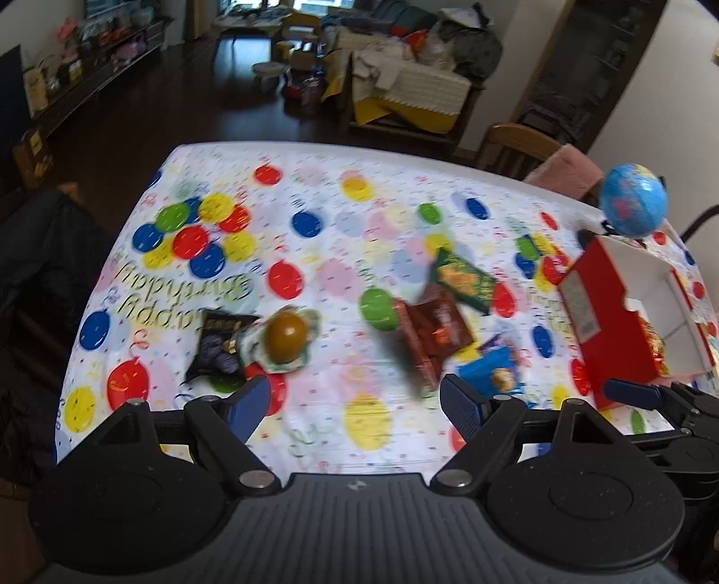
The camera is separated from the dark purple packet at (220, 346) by 0.259 m.
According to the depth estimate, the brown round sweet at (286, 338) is 0.279 m from the camera.
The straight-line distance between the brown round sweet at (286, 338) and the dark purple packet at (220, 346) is 0.056 m.
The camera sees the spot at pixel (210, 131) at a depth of 1.735 m.
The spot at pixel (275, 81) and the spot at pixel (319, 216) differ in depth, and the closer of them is the spot at pixel (319, 216).
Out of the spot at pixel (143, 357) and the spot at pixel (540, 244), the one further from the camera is the spot at pixel (540, 244).
